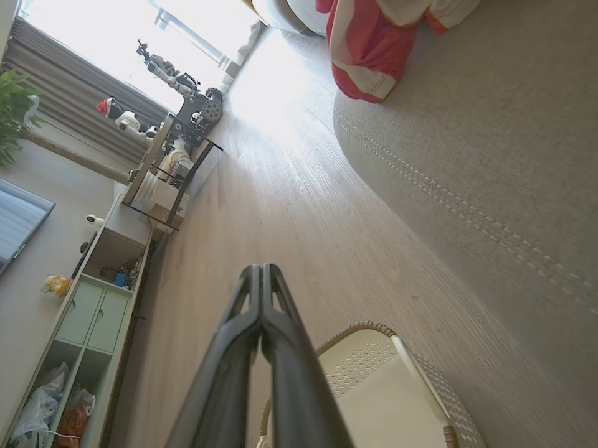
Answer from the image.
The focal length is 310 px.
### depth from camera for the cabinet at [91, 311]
163 centimetres

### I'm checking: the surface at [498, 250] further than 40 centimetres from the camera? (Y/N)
N

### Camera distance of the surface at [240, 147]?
205 centimetres

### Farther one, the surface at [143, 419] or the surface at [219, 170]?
The surface at [219, 170]

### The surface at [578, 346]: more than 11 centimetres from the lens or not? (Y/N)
Y

